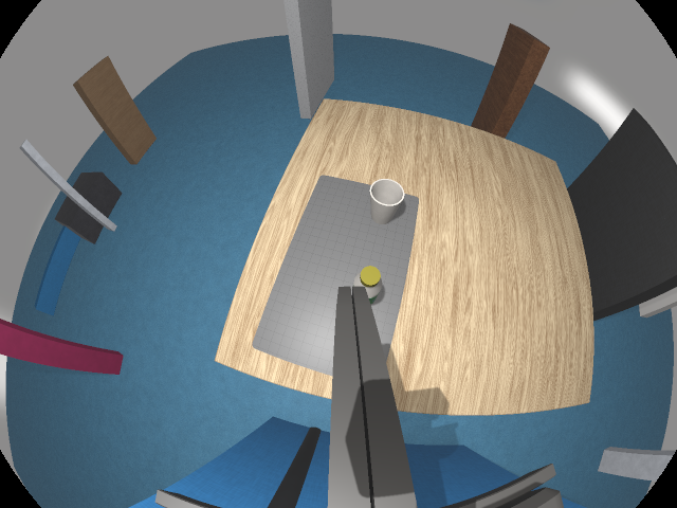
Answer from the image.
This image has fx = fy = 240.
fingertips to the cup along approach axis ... 399mm
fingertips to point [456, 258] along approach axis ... 303mm
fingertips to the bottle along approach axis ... 170mm
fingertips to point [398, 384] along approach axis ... 97mm
